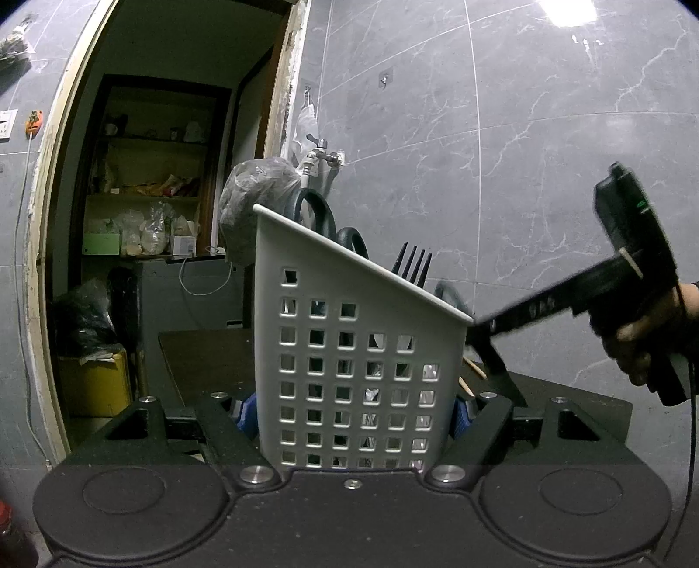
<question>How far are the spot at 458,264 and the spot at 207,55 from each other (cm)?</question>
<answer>About 220.1 cm.</answer>
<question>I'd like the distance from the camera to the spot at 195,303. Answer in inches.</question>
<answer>Estimated at 45.2 in.</answer>
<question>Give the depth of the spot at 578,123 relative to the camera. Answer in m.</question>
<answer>It's about 0.386 m away.</answer>
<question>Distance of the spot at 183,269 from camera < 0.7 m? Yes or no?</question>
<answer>no</answer>
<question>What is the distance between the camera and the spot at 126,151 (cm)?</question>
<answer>About 155.6 cm from the camera.</answer>
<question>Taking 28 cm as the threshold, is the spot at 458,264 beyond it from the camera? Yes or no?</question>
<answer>yes</answer>
